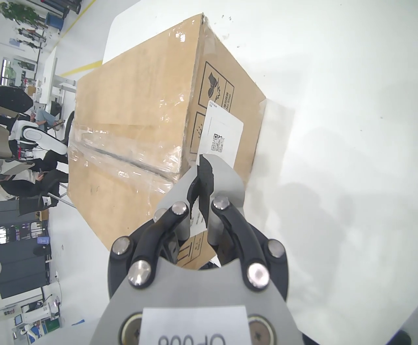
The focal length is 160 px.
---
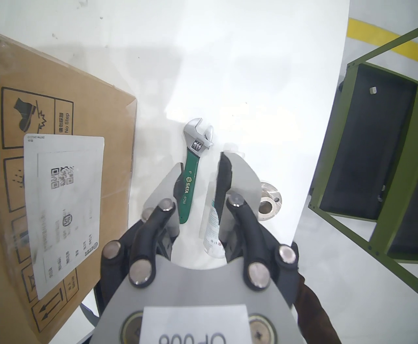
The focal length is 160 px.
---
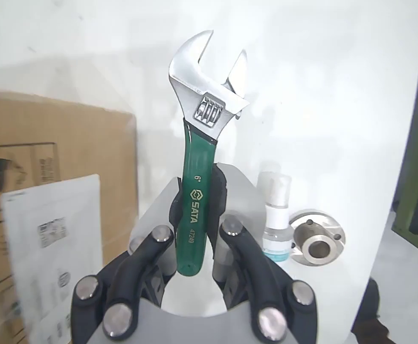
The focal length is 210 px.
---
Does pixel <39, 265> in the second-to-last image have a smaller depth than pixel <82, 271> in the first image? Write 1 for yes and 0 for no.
1
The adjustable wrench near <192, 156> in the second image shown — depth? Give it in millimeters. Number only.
214
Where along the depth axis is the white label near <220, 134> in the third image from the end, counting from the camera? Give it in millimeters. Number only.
156
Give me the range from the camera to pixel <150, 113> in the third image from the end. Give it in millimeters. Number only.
152
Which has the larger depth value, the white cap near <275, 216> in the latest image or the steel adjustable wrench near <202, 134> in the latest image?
white cap
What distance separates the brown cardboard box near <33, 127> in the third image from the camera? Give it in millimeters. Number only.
110
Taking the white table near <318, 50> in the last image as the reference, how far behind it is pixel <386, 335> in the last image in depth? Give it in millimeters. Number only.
463
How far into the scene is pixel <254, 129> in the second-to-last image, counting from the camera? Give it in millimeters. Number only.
209
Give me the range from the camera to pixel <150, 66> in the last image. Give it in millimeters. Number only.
209
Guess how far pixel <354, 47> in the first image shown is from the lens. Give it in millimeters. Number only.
163
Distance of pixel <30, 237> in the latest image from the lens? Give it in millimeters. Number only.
112
